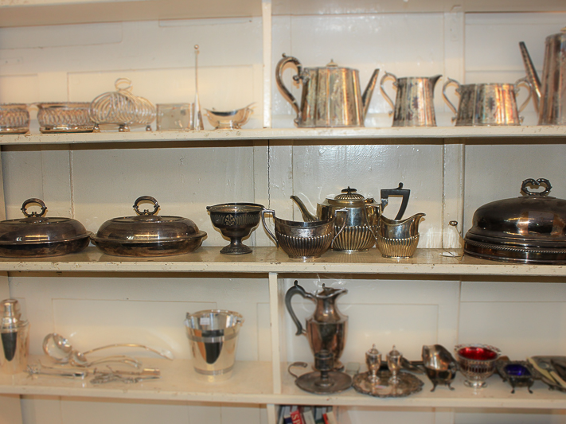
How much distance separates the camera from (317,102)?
1378 millimetres

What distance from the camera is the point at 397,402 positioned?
55.5 inches

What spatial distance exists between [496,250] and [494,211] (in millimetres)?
127

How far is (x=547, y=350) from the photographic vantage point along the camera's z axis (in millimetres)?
1657

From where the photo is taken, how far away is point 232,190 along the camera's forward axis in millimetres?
1693

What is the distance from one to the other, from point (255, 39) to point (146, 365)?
1.25m

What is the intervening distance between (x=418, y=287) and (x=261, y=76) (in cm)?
95

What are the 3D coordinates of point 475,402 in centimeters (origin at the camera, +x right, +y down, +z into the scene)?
(60, 59, 141)

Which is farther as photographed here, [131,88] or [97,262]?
[131,88]

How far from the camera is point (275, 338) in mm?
1442

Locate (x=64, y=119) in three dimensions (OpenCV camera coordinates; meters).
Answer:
(-0.71, -0.30, 1.53)

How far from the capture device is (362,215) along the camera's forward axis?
1482 mm

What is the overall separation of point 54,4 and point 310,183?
39.0 inches

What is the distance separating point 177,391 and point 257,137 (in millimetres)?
858

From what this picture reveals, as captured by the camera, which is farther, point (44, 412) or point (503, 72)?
point (44, 412)

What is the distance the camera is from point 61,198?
1.77m

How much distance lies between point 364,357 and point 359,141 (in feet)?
2.62

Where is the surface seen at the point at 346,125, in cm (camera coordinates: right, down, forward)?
(19, -26, 136)

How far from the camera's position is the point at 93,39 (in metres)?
1.73

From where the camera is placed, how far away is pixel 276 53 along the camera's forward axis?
5.31 ft
